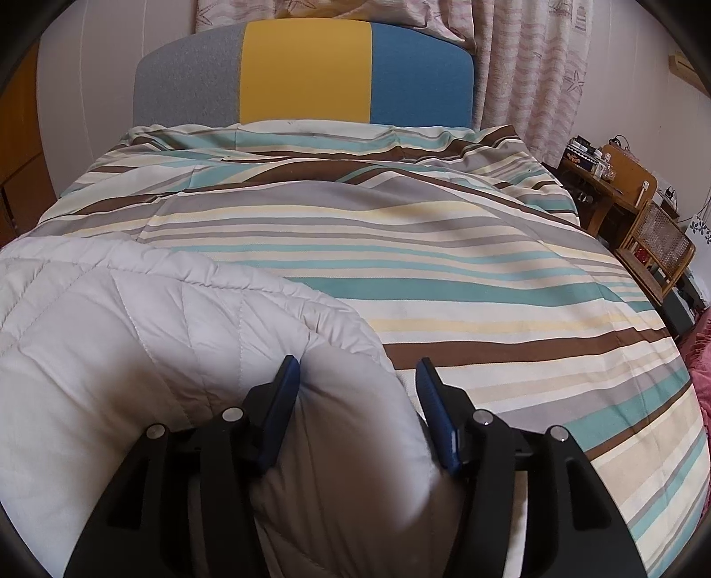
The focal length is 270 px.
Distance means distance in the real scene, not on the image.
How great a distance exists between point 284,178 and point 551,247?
0.980 feet

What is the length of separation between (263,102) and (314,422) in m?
0.81

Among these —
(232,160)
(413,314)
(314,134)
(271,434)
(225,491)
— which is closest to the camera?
(225,491)

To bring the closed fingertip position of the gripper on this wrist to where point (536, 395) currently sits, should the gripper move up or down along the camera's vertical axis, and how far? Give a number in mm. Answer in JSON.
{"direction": "down", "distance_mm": 22}

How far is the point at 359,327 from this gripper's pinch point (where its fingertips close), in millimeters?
23

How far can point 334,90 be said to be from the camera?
61.8 cm

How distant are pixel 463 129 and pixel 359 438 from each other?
95.6cm

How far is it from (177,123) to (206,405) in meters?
0.86

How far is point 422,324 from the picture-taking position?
0.16m

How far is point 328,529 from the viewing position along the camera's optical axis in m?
0.07

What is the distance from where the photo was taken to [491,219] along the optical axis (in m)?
0.22

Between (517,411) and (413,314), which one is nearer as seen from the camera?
(517,411)

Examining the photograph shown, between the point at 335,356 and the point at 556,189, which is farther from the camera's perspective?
the point at 556,189

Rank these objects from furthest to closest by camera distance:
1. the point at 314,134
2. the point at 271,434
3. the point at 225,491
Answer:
the point at 314,134
the point at 271,434
the point at 225,491

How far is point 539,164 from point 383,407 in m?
0.81

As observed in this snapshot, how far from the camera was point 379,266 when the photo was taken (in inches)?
7.50

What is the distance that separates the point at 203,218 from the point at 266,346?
172 millimetres

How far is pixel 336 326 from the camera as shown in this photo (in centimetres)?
13.1

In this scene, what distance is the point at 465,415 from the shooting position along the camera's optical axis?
79 millimetres

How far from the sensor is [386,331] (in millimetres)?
158

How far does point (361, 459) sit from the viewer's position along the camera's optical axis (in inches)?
3.10

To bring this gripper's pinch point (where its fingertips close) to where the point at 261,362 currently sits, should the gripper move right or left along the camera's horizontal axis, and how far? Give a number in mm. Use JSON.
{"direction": "left", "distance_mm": 43}

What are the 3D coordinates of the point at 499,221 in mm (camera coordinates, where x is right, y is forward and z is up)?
(131, 217, 71)

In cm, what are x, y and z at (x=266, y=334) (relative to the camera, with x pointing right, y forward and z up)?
(-4.1, 12.4, -1.6)

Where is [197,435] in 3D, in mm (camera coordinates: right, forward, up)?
(-50, 69, -43)

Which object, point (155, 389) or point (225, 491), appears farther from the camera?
point (155, 389)

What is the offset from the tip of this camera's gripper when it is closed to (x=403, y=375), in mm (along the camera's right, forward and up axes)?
(25, 11, -4)
